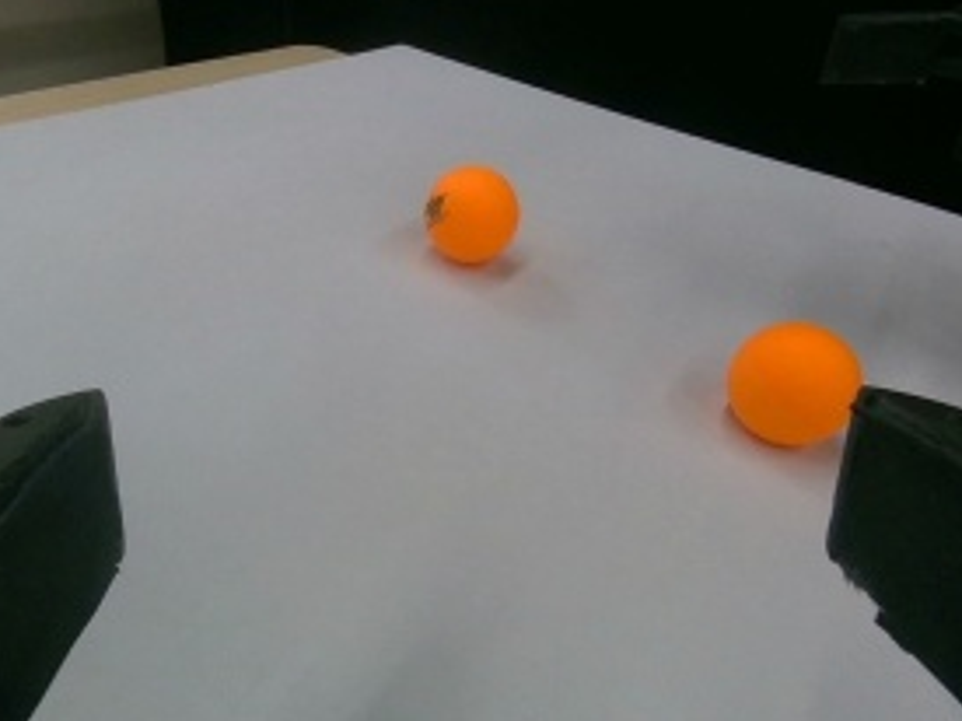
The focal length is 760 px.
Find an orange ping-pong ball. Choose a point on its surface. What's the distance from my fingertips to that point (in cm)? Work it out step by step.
Where the fingertips would meet: pixel (465, 414), depth ~ 11.2 cm
Orange ping-pong ball: pixel (795, 365), depth ~ 23.3 cm
Forward = object depth - fingertip depth = 23.3 - 11.2 = 12.1 cm
Right of the fingertips ~ 11.4 cm
Down from the fingertips ~ -0.8 cm
Straight-line distance = sqrt(forward**2 + right**2 + down**2) = sqrt(12.1**2 + 11.4**2 + (-0.8)**2) = 16.6 cm
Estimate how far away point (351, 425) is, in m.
0.235
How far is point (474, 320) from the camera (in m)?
0.292
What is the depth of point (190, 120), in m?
0.427
